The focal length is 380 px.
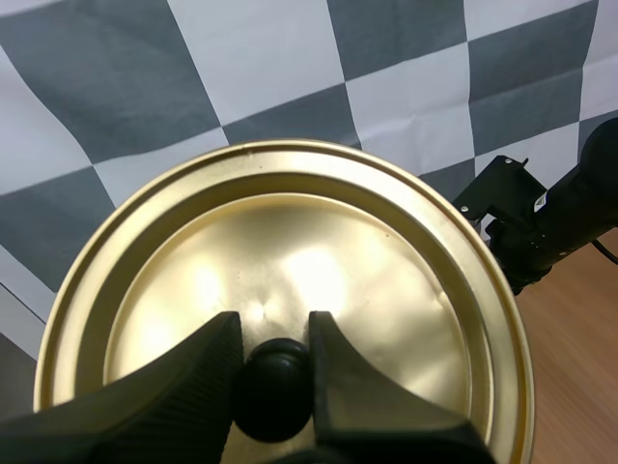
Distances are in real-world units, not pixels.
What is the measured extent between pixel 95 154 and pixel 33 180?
0.073 m

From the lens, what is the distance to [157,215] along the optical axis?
15.1cm

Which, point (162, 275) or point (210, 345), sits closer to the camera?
point (210, 345)

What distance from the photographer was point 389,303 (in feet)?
0.498

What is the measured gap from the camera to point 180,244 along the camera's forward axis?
157mm

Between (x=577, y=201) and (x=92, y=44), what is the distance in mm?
484

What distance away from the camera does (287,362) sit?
0.374 ft

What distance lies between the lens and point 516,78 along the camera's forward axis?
0.489m

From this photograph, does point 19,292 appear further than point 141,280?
Yes

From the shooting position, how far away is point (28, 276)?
0.483 m

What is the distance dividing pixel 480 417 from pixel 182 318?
119 millimetres

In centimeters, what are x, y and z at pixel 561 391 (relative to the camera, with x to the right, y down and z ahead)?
(33.4, 21.8, 50.5)

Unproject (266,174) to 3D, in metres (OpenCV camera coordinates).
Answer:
(-0.021, -0.023, 0.155)

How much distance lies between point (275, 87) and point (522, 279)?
0.352m

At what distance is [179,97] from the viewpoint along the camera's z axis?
1.428 feet

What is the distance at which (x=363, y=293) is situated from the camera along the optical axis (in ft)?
0.501

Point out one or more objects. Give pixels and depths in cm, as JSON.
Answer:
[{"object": "lid", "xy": [290, 281], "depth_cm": 15.3}]

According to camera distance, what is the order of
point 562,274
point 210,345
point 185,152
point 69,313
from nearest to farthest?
point 210,345
point 69,313
point 185,152
point 562,274
